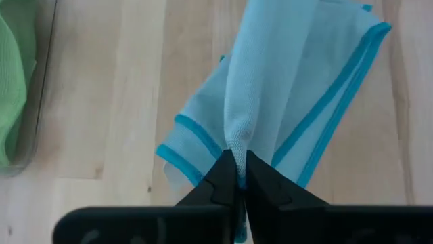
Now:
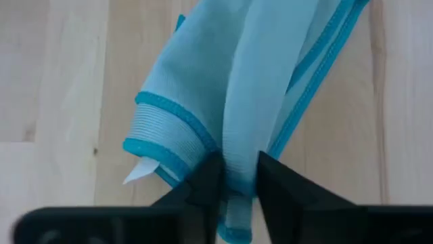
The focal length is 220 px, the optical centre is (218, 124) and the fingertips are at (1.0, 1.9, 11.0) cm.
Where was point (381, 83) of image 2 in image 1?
[406, 130]
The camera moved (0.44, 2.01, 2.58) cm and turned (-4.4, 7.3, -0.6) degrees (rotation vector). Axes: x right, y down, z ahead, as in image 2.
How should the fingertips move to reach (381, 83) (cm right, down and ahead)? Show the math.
Match in image 1: (406, 130)
Lens distortion: small
Without the rotation = (406, 130) rotated by (4.4, -7.3, 0.6) degrees = (362, 115)
Shift in y = 115 - 83 = 32 px
Pixels from centre = 115 - 124 = -9 px
Depth = (focal length · move down - pixels from centre · move ahead) / shift = (220 · 2.01 - (-9) · 2.58) / 32 = (442.2 - (-23.22)) / 32 = 465.42 / 32 = 14.5 cm
Right of the camera ≈ 10.9 cm
Down from the camera ≈ -2.7 cm
From the fingertips = (right, down, depth) - fingertips = (10.9, -2.7, 14.5) - (1.0, 1.9, 11.0) = (9.9, -4.6, 3.5) cm
Would closing now pinch that exact spot? no
